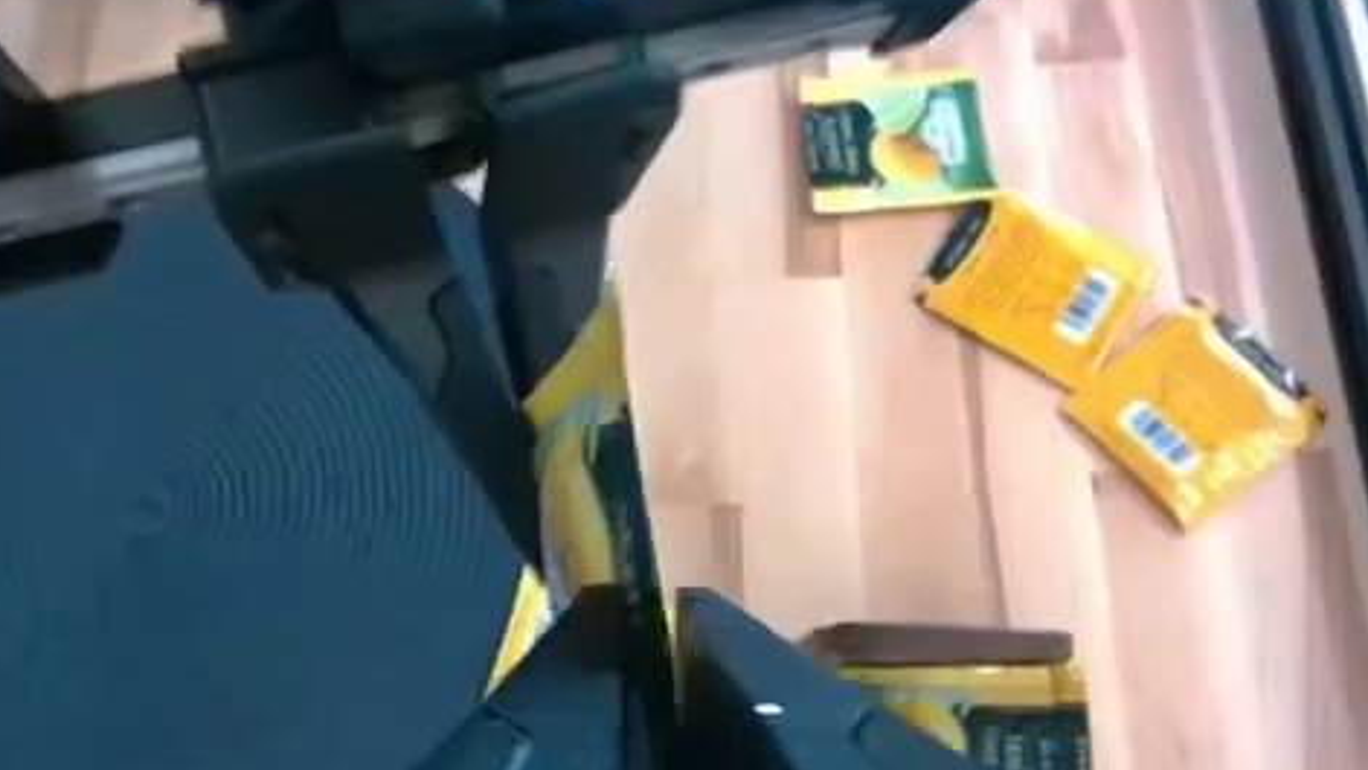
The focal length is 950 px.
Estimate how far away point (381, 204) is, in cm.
13.6
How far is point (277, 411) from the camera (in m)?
0.391
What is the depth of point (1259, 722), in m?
0.325
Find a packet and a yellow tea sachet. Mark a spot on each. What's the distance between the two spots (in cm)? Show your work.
Packet: at (893, 132), depth: about 40.0 cm
Yellow tea sachet: at (1198, 408), depth: about 35.2 cm
Gap across the image: about 15.7 cm
Depth gap = 40.0 - 35.2 = 4.8 cm
Straight-line distance = sqrt(gap across the image^2 + depth gap^2) = sqrt(15.7^2 + 4.8^2) = 16.4 cm
